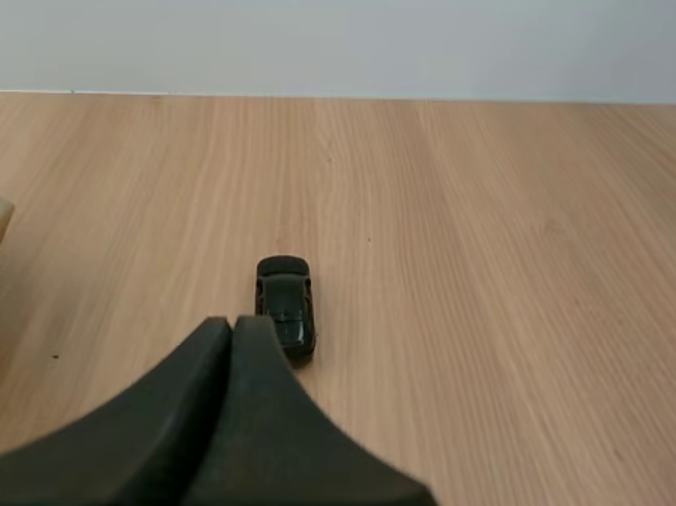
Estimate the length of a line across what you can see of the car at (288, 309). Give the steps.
Physical size ≈ 2.8 cm
Endpoints: (255, 312), (312, 308)
Size in the image = √((312 - 255)² + (312 - 308)²) = 57 px
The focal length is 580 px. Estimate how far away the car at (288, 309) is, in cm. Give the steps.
Distance from the camera = focal length · physical size / size in the image = 580 · 2.8 / 57 = 28.5 cm
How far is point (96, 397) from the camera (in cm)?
25.1
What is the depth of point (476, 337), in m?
0.28
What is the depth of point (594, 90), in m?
0.49
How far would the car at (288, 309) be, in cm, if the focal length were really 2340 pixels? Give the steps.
Distance from the camera = focal length · physical size / size in the image = 2340 · 2.8 / 57 = 114.9 cm
